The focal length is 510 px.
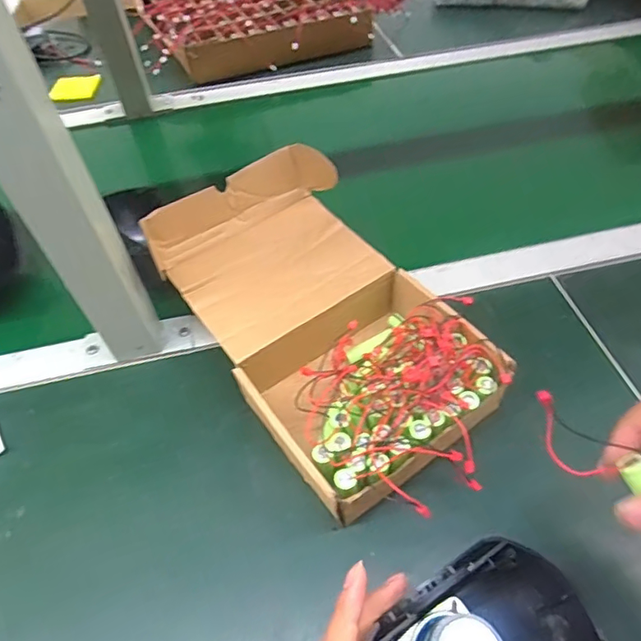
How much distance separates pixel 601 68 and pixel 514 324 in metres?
0.853

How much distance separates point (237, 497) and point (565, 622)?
0.223 metres

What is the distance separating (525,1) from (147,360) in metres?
0.893

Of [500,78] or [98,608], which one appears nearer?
[98,608]

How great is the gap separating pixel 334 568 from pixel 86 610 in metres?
0.167

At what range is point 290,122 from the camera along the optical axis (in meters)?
1.244

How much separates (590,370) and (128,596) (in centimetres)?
39.9

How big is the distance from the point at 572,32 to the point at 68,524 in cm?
108.5

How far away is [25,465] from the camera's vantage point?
404mm

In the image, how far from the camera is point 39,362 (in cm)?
46.3

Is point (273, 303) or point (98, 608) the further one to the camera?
point (273, 303)

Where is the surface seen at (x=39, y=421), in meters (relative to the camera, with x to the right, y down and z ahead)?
(-0.234, 0.084, 0.424)

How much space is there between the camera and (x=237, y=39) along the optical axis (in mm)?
752

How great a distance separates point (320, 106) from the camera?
121.2cm

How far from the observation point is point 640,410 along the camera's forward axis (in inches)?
10.25

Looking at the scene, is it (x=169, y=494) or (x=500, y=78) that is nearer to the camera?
(x=169, y=494)

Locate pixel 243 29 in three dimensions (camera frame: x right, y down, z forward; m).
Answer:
(-0.118, -0.446, 0.780)

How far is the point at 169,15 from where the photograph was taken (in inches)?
33.11

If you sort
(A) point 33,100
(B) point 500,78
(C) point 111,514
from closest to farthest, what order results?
1. (A) point 33,100
2. (C) point 111,514
3. (B) point 500,78

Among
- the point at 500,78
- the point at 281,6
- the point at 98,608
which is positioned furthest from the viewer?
the point at 500,78

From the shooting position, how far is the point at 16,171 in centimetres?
30.5

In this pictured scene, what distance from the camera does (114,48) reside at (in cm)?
66.6

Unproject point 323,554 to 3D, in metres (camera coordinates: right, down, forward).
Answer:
(0.002, 0.159, 0.347)
